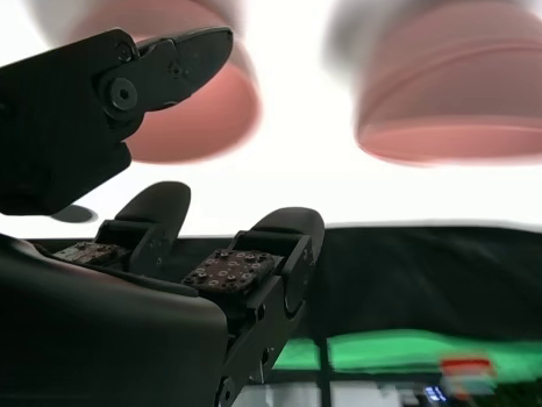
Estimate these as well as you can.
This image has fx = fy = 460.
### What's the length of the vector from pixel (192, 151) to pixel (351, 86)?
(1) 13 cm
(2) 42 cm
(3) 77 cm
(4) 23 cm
1

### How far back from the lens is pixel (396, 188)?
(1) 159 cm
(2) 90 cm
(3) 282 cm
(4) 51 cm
4

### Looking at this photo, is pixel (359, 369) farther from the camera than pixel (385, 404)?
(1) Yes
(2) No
2

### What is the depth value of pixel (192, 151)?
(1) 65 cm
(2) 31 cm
2

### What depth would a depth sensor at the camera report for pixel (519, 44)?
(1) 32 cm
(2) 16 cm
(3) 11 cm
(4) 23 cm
4

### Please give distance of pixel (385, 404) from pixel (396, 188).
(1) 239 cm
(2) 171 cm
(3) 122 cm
2

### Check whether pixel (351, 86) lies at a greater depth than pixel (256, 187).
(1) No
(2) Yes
1

